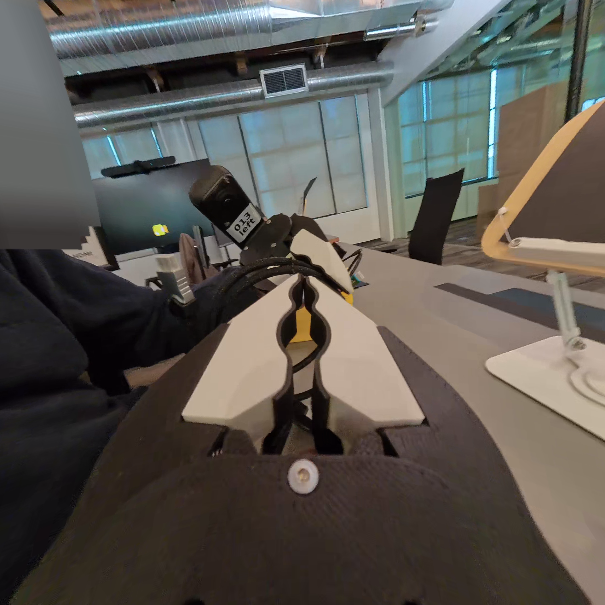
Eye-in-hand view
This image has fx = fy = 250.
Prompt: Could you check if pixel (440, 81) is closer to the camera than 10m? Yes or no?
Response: yes

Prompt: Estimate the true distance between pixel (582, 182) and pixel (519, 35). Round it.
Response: around 5.7m

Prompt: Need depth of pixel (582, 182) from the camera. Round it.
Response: around 0.3m

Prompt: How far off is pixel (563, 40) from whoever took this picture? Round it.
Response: around 2.6m

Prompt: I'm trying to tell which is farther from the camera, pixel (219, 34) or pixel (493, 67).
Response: pixel (493, 67)

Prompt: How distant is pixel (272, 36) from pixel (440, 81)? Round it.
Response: around 3.7m

